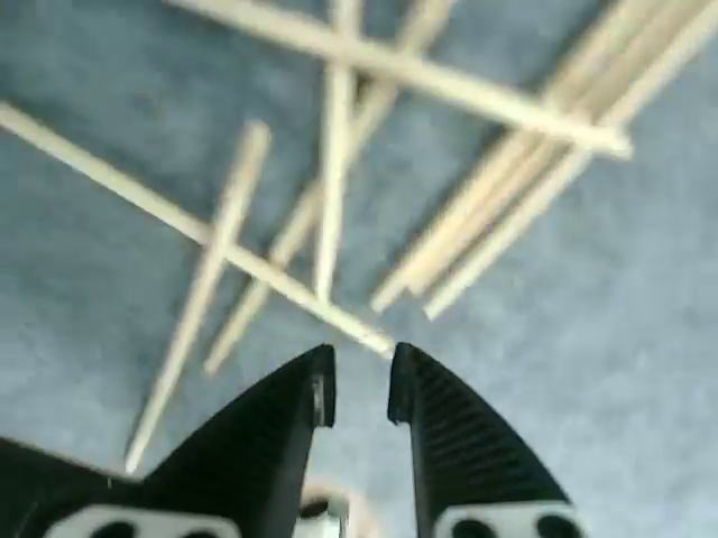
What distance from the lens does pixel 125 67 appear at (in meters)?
0.122

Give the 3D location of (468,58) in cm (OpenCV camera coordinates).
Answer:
(2.2, -4.9, 11.8)

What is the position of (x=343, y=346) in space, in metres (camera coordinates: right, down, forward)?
(-0.010, 0.028, 0.182)

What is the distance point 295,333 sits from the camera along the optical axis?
179mm

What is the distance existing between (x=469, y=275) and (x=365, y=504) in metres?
0.154

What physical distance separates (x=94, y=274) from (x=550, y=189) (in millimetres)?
142

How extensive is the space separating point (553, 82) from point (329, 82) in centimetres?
5.3

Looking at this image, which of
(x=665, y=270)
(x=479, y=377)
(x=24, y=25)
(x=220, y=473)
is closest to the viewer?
(x=220, y=473)

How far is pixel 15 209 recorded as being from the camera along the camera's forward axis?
14.9 cm

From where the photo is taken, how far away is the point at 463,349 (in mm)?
181

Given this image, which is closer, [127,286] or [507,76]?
[507,76]

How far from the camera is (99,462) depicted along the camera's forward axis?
23.4 cm

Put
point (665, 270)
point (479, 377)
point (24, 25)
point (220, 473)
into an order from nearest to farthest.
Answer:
point (220, 473), point (24, 25), point (665, 270), point (479, 377)

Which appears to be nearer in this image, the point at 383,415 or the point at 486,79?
the point at 486,79

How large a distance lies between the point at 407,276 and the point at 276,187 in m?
0.048

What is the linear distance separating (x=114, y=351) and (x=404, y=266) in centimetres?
11.3

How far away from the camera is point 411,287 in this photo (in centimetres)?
16.2

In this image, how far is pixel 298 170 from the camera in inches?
5.44

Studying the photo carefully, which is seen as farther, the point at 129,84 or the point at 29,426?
the point at 29,426

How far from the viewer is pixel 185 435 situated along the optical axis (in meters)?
0.220

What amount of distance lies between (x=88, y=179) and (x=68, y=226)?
0.020m

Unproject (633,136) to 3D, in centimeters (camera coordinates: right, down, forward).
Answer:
(6.6, -3.4, 12.9)

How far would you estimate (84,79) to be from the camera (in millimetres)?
124
